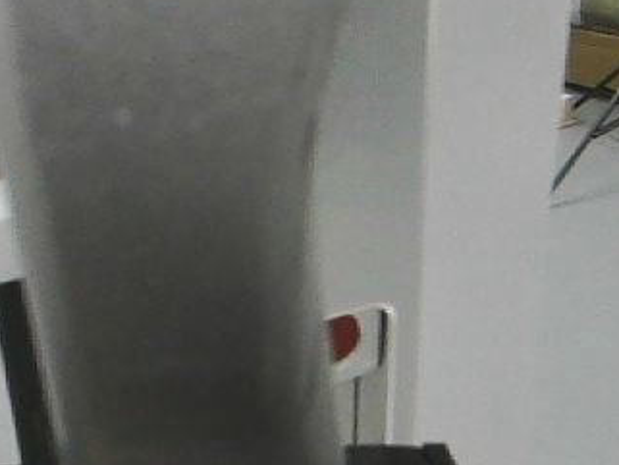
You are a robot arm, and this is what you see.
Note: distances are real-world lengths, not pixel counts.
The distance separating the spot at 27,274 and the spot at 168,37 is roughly 0.9 in.
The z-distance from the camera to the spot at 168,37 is 2.8 in.
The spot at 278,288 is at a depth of 3.2 in.
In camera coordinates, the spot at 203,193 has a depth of 3.0 in.
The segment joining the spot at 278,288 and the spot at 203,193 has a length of 0.4 in.
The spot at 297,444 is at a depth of 3.4 in.
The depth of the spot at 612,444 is 63.9 in.
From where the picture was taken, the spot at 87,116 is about 2.8 in away.
